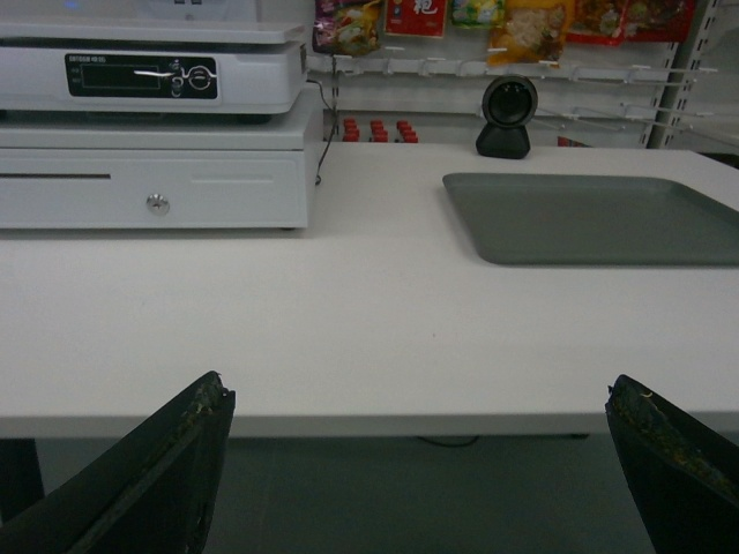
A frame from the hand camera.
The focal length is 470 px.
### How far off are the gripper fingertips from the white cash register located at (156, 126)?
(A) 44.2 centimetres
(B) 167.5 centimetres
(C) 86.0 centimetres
A

